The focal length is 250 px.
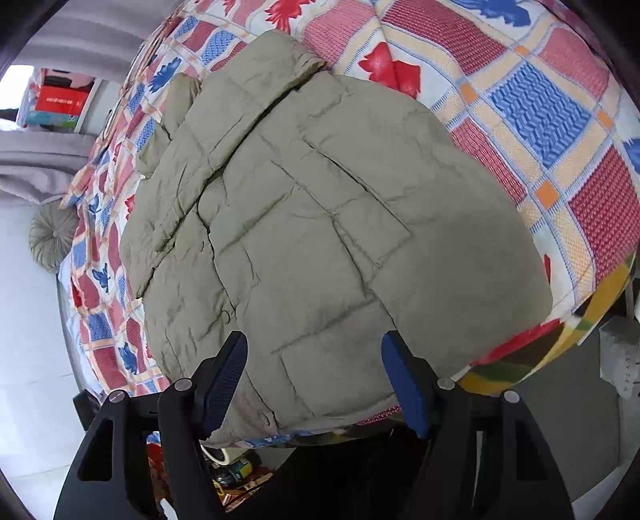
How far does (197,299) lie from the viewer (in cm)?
28.6

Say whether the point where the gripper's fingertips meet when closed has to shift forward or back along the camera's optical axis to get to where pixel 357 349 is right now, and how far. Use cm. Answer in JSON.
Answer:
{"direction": "forward", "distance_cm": 4.8}

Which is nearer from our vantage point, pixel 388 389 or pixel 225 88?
pixel 388 389

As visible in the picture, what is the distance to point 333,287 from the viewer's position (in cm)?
19.0

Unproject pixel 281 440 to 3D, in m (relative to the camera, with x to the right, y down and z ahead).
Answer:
(-0.042, 0.217, 0.268)

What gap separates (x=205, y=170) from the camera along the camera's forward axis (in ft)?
0.931

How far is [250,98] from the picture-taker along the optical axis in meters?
0.238

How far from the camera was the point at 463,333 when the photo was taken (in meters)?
0.137

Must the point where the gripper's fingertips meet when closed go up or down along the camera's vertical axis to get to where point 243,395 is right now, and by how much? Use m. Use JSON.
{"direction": "down", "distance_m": 0.093}

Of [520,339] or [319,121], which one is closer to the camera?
[520,339]

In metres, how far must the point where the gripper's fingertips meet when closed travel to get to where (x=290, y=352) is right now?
0.085

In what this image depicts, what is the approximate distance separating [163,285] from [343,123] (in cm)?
35.5

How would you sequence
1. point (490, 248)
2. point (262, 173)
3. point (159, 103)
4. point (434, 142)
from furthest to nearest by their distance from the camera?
point (159, 103)
point (262, 173)
point (434, 142)
point (490, 248)

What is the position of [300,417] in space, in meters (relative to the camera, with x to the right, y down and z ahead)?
(-0.012, 0.133, 0.202)

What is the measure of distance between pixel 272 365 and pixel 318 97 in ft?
0.876

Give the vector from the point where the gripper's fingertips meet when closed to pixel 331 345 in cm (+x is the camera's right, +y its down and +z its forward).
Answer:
(1.3, 1.9, 5.8)

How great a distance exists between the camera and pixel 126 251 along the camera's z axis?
43.2cm

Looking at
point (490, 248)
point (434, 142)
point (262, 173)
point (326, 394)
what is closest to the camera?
point (490, 248)

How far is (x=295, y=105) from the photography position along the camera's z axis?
218mm

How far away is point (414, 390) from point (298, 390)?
0.486 feet

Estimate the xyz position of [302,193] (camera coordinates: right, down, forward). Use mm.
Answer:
(-10, -73, 217)

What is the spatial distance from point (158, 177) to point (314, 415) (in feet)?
1.397

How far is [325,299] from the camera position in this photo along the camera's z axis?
0.633ft

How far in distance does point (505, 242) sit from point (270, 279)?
19.6 cm

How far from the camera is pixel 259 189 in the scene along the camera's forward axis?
0.808 ft

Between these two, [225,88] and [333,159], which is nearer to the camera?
[333,159]

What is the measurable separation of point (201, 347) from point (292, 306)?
16.4 cm
